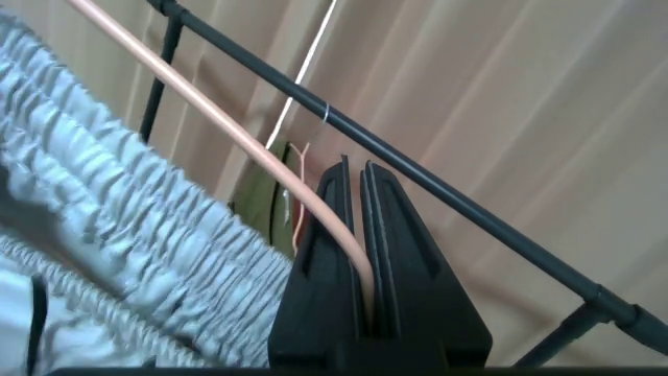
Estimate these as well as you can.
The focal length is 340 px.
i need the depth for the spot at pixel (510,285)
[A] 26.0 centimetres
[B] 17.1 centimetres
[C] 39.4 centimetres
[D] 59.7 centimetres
D
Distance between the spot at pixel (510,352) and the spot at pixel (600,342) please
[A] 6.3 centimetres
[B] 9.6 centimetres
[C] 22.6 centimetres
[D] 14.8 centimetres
D
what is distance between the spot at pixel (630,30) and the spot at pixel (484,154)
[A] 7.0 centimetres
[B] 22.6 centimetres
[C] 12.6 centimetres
B
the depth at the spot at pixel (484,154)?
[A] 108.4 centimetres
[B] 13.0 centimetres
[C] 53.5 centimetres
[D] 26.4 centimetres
C
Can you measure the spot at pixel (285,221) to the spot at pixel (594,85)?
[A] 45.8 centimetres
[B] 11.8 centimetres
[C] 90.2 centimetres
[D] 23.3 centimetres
A
